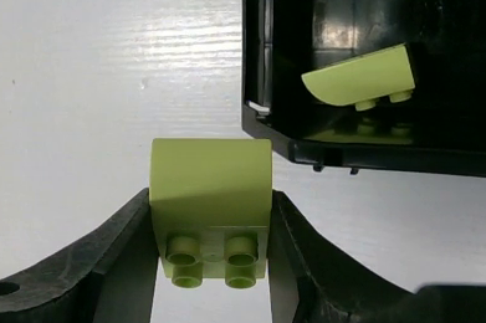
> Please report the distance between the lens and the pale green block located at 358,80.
It's 21.7 centimeters away.
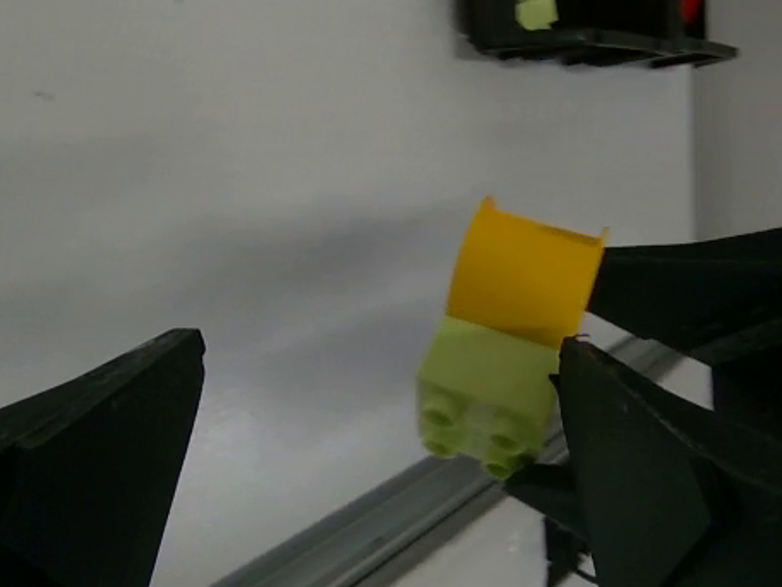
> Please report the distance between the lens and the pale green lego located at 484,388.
It's 15.4 centimeters away.
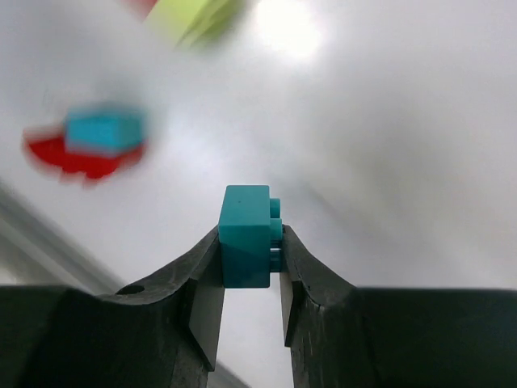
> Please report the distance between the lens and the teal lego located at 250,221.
It's 11.5 centimeters away.
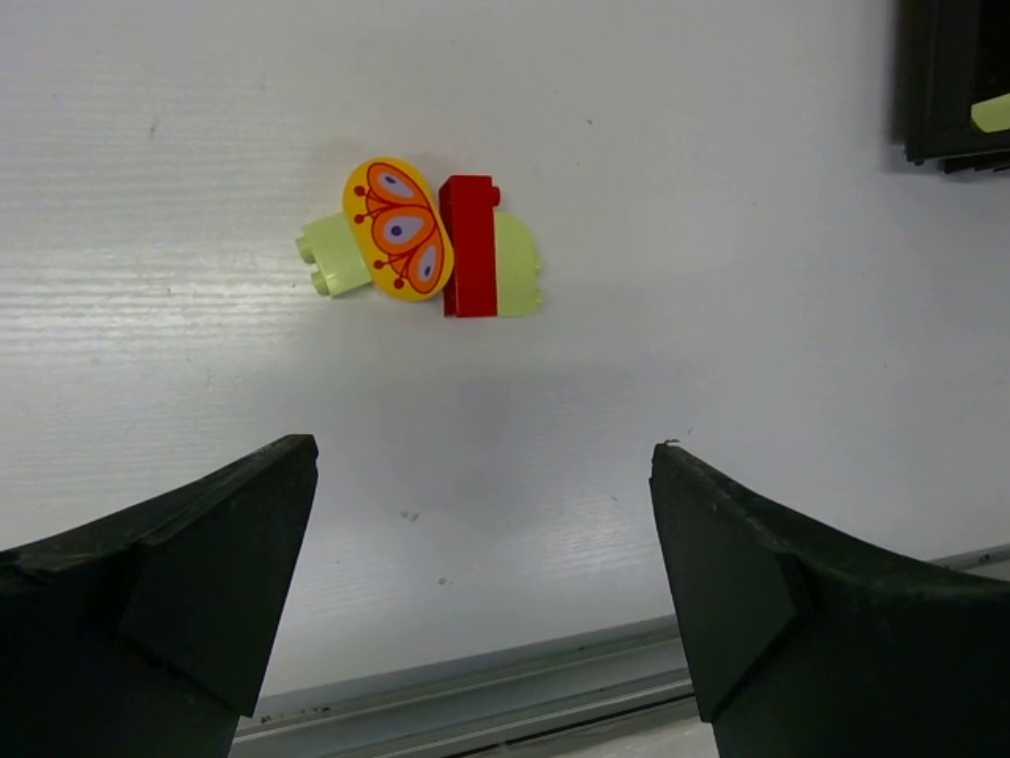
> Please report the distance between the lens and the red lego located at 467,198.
It's 27.7 centimeters away.
